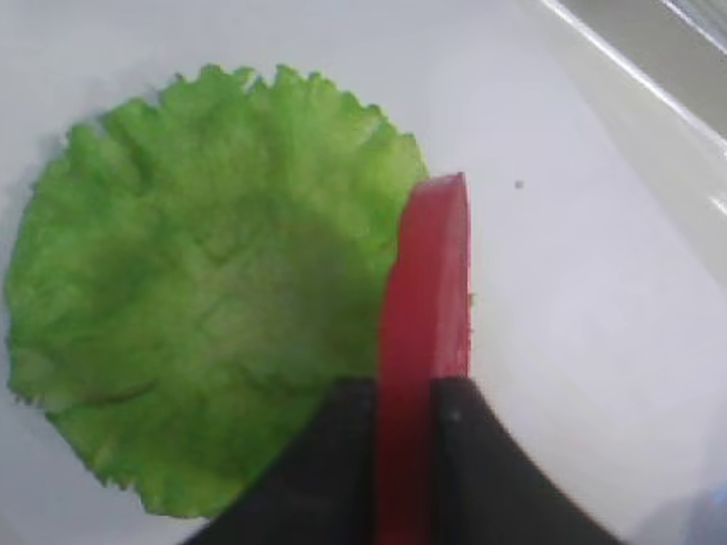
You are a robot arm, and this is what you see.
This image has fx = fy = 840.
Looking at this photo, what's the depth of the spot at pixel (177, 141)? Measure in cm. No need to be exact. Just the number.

22

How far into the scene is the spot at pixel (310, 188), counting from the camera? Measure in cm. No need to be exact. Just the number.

22

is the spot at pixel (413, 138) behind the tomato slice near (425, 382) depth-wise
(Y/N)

Y

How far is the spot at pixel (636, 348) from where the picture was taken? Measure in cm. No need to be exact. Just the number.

25

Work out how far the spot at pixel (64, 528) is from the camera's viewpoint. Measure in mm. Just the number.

229

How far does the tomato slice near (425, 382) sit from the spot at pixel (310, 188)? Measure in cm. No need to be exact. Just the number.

12

